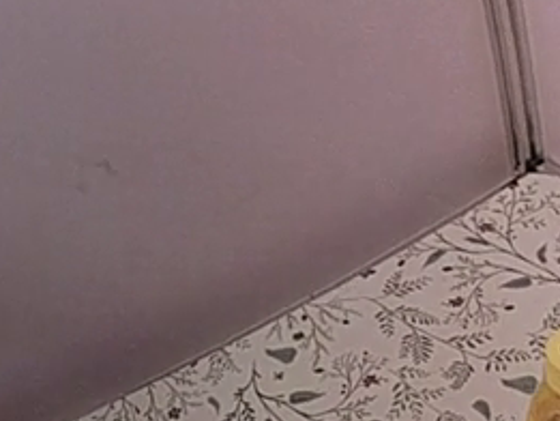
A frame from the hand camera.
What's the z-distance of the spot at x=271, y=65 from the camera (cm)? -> 67.1 cm
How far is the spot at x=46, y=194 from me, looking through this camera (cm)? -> 63.4 cm
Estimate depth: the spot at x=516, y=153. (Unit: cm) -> 83.7 cm
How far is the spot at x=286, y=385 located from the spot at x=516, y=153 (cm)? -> 39.8 cm
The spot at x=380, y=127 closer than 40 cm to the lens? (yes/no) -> no
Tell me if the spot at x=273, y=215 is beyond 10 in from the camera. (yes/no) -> yes
